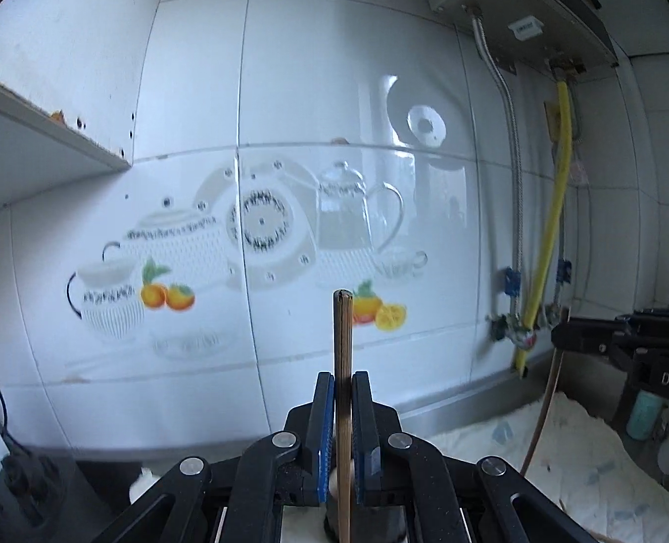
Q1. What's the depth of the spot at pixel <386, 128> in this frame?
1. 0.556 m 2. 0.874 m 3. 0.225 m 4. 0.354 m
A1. 4

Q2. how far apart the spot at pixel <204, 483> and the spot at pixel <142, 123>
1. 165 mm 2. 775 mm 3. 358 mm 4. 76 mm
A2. 3

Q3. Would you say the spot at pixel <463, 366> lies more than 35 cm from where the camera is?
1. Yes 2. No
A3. 1

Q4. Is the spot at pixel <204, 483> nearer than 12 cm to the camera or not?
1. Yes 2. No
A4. 1

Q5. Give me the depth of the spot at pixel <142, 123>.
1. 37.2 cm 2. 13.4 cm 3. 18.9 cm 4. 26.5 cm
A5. 4

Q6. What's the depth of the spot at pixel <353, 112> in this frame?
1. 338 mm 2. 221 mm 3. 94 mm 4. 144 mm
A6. 1

